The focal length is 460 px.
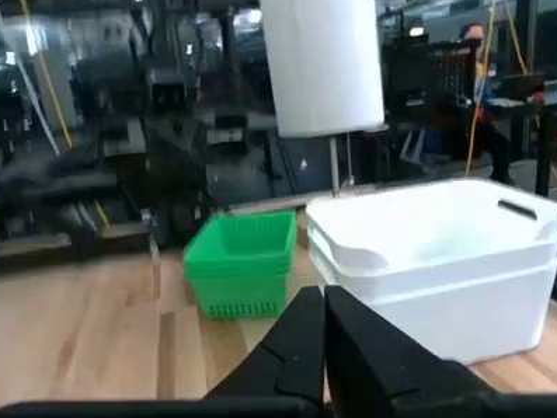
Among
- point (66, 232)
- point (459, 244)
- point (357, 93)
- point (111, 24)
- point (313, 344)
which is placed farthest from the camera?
point (111, 24)

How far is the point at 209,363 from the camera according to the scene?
42.5 centimetres

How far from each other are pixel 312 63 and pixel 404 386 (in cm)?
57.3

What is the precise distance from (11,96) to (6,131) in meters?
0.255

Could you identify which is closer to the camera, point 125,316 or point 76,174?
point 125,316

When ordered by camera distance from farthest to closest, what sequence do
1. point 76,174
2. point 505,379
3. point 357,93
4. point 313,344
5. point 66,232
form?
point 76,174
point 66,232
point 357,93
point 505,379
point 313,344

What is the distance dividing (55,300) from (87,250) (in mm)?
137

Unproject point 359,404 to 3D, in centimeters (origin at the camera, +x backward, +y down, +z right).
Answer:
(-7.1, 3.1, 1.3)

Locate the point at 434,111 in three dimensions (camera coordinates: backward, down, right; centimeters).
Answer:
(-232.7, -49.7, 79.6)

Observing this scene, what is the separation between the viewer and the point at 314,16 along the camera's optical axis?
57.8cm

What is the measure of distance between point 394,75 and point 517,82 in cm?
98.4

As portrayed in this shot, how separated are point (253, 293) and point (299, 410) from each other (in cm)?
45.5

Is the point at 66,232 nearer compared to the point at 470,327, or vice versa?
the point at 470,327

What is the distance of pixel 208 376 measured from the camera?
40.6 centimetres

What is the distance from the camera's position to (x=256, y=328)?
47.7 cm

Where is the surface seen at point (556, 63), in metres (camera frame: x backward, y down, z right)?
(-3.840, -1.230, 2.356)

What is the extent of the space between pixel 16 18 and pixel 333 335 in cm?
381.6

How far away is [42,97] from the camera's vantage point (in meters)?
3.294

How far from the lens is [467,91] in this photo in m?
2.373

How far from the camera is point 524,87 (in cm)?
268.4

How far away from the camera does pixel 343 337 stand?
0.261 feet

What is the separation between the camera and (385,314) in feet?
1.111

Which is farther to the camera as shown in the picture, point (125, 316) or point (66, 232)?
point (66, 232)
